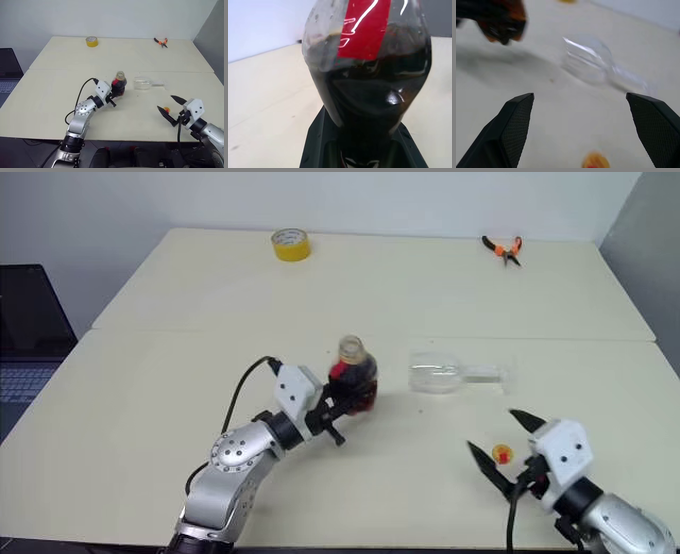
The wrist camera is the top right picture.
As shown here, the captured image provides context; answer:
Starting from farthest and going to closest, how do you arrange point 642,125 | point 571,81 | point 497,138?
point 571,81
point 642,125
point 497,138

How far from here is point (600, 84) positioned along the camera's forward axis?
26.9 centimetres

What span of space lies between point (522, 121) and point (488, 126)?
20mm

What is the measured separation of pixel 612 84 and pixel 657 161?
211 mm

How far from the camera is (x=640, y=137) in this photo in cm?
8.4

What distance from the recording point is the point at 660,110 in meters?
0.068

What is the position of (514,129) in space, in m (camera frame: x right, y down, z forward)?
(-0.025, 0.022, 0.068)

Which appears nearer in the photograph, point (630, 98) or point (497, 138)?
point (497, 138)

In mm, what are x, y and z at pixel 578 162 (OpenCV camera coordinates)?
(15, 94, 162)

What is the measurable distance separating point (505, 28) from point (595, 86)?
0.590ft

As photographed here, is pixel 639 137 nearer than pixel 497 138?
No

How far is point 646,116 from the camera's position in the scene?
0.257ft

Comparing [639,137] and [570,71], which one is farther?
[570,71]

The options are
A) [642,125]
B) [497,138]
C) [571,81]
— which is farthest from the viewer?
[571,81]

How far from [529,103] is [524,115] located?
0.042 feet

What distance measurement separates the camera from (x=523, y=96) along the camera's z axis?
0.289 feet

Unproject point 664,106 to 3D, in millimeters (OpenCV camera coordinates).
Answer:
(51, 12, 71)

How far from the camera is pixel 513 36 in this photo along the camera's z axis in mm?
217

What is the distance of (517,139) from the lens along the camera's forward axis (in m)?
0.072

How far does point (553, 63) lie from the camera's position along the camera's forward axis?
0.926 ft

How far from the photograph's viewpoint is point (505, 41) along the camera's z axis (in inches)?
8.70

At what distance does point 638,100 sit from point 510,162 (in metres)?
0.079

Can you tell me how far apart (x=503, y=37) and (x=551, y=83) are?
0.352 feet
